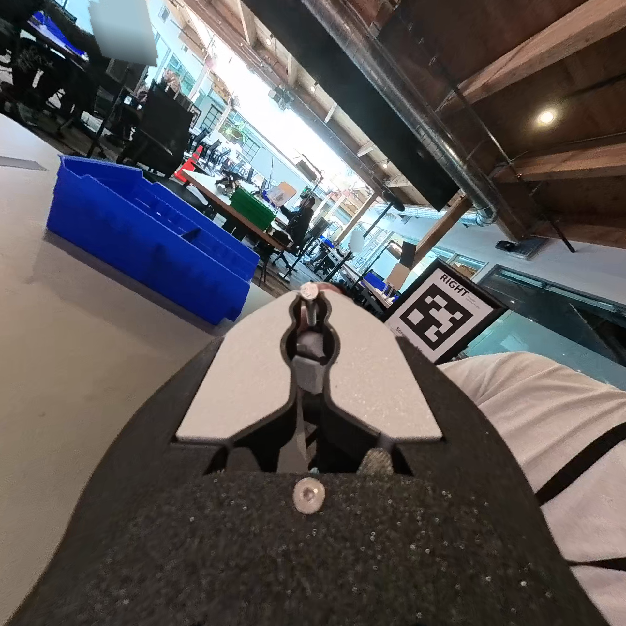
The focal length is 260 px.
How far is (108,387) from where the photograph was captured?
250 mm

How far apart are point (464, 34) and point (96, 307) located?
13.294ft

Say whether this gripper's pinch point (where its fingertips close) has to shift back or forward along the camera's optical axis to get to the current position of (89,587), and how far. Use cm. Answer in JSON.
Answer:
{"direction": "back", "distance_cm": 10.4}

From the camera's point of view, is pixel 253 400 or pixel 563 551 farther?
pixel 563 551

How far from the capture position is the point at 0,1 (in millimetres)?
1712

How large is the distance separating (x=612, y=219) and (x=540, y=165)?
122.6 cm

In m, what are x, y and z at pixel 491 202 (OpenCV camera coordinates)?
(2.549, -1.568, 3.743)

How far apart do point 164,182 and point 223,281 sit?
2.265 m

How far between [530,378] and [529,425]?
0.073 meters

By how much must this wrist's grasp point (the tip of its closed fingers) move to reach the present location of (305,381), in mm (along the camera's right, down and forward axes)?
(-5, 61, 53)

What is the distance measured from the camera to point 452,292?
788mm

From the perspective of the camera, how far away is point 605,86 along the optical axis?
226.1 cm

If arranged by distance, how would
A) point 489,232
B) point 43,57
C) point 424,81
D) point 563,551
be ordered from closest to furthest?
point 563,551, point 43,57, point 424,81, point 489,232

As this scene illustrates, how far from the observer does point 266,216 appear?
1.720 m

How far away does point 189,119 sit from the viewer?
86.48 inches

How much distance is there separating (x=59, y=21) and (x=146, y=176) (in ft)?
6.051

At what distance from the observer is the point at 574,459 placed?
31.7 cm

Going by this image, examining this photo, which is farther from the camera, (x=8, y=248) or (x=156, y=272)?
(x=156, y=272)

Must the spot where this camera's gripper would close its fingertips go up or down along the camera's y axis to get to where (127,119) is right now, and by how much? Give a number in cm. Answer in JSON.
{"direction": "up", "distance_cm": 244.1}

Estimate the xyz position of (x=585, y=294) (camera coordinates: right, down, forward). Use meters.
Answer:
(3.360, -0.227, 3.240)

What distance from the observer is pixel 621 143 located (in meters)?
2.466

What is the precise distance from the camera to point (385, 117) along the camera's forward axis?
143.80 inches

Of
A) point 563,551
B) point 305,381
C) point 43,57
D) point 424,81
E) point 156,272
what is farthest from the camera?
point 424,81

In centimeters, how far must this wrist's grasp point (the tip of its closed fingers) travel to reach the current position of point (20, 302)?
30.8

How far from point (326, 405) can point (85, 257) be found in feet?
1.491

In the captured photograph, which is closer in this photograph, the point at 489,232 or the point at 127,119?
the point at 127,119

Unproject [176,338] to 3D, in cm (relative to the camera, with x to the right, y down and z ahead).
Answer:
(-19.0, 3.6, 36.5)
